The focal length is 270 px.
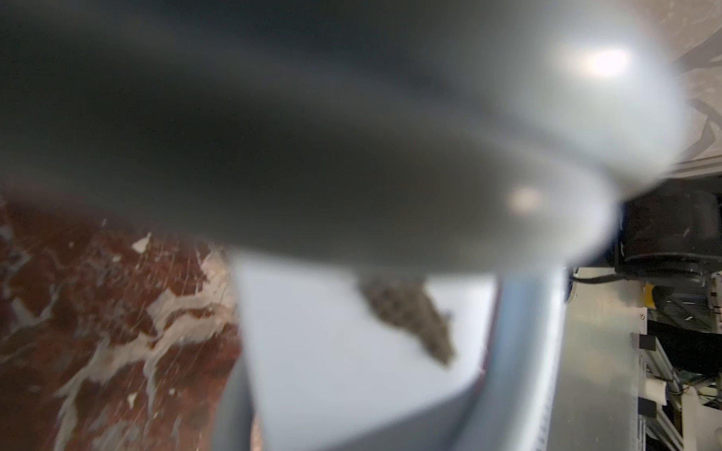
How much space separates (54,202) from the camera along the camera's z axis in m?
0.110

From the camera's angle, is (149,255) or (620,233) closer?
(149,255)

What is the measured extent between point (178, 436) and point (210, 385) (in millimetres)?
21

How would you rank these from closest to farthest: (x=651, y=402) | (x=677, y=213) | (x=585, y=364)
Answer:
1. (x=677, y=213)
2. (x=585, y=364)
3. (x=651, y=402)

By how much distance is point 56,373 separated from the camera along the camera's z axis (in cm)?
10.6

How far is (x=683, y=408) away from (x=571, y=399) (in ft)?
2.050

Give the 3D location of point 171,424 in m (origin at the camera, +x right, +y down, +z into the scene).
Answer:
(-0.085, 0.084, 0.124)

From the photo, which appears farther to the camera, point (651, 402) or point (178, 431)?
point (651, 402)

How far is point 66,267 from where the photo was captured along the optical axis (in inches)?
4.36

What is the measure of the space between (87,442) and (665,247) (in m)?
0.396

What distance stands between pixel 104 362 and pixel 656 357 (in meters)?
0.904

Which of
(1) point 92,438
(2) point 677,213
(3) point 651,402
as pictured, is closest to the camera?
(1) point 92,438

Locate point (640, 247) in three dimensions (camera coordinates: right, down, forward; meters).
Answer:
(0.258, 0.019, 0.241)

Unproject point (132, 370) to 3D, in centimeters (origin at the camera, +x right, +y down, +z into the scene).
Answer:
(-9.8, 5.8, 11.8)

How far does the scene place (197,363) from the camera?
0.131 m

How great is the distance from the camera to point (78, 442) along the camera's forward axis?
0.354ft

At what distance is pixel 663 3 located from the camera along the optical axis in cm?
35.8

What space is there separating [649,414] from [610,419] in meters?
0.176

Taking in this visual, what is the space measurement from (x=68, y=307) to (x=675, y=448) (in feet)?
3.573

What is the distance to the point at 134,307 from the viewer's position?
0.396 feet

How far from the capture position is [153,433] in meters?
0.120

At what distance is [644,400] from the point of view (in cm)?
51.6

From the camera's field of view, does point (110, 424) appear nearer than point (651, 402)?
Yes
